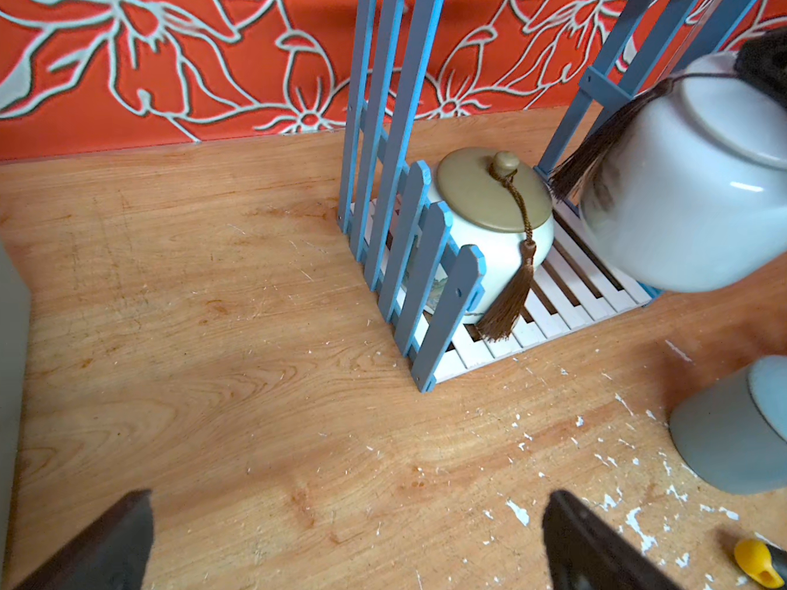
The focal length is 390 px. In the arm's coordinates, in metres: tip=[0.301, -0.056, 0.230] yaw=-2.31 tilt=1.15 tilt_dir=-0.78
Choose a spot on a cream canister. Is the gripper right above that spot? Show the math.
Cream canister: at (491, 220)
Where the gripper would land: (310, 580)
Offset right in the image ≈ 0.120 m
Offset up in the image ≈ 0.200 m
Image right, in the arm's axes = (cos(yaw), sin(yaw)) = (cos(-2.31), sin(-2.31)) = (-0.674, -0.739)
Image up, in the arm's axes = (-sin(yaw), cos(yaw)) = (0.739, -0.674)
Move = offset right · image right + offset up · image up = 0.120 · (-0.674, -0.739) + 0.200 · (0.739, -0.674) = (0.067, -0.223) m
Target = tip + move = (0.301, -0.056) + (0.067, -0.223) = (0.368, -0.279) m
Distance to move = √(0.067² + (-0.223)²) = 0.233 m
Lined up (within 0.02 m)? 0.233 ≥ 0.02, so no
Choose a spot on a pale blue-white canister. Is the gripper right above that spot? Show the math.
Pale blue-white canister: at (710, 202)
Where the gripper would land: (310, 580)
Offset right in the image ≈ 0.229 m
Offset up in the image ≈ 0.166 m
Image right, in the arm's axes = (cos(yaw), sin(yaw)) = (cos(-2.31), sin(-2.31)) = (-0.674, -0.739)
Image up, in the arm's axes = (-sin(yaw), cos(yaw)) = (0.739, -0.674)
Move = offset right · image right + offset up · image up = 0.229 · (-0.674, -0.739) + 0.166 · (0.739, -0.674) = (-0.032, -0.281) m
Target = tip + move = (0.301, -0.056) + (-0.032, -0.281) = (0.269, -0.337) m
Distance to move = √((-0.032)² + (-0.281)²) = 0.283 m
Lined up (within 0.02 m)? 0.283 ≥ 0.02, so no
